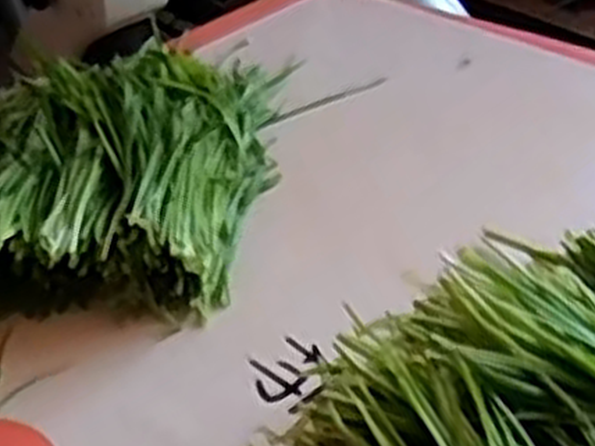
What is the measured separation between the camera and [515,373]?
0.407 meters

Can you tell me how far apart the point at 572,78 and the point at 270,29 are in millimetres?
271

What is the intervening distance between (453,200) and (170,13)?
204.1 cm

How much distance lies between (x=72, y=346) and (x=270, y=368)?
0.380 ft

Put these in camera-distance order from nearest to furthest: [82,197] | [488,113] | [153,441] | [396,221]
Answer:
[153,441]
[82,197]
[396,221]
[488,113]

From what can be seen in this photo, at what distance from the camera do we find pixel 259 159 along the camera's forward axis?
2.360ft

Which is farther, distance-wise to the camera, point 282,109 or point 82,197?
point 282,109

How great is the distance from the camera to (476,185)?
28.52 inches

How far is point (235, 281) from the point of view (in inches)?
24.49

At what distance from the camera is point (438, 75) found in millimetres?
827

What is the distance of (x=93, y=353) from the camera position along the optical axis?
587 mm

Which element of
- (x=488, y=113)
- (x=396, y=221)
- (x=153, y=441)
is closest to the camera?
(x=153, y=441)

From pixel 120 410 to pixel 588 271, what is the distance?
0.259 metres

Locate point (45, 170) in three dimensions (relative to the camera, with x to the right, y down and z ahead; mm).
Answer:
(-156, -33, 646)

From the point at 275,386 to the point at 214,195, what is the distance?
144 mm

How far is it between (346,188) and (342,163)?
2.8 centimetres

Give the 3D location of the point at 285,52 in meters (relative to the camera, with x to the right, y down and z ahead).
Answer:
(-0.010, -0.145, 0.883)

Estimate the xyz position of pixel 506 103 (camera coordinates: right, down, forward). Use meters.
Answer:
(0.157, -0.090, 0.779)

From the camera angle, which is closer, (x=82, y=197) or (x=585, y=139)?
(x=82, y=197)

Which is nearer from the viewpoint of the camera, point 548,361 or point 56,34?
point 548,361

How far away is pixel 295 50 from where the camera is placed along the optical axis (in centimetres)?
88.0

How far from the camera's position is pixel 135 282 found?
589mm

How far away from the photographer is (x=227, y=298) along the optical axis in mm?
607
